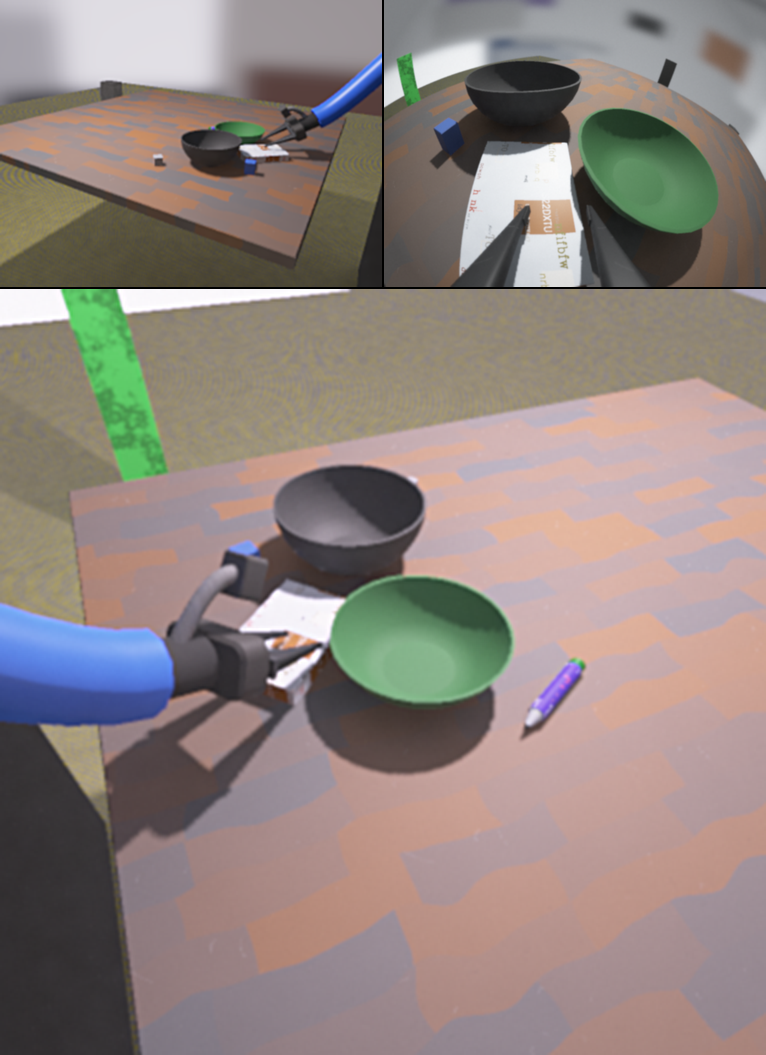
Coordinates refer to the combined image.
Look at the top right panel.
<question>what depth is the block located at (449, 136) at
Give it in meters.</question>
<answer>~0.137 meters</answer>
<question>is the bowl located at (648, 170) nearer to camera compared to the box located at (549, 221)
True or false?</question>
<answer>false</answer>
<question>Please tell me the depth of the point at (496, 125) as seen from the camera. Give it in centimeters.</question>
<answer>~20.7 centimeters</answer>
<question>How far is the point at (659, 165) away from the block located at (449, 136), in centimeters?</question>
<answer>~28.1 centimeters</answer>
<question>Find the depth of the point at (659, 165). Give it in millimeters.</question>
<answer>~192 millimeters</answer>
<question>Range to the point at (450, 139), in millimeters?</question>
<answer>~140 millimeters</answer>
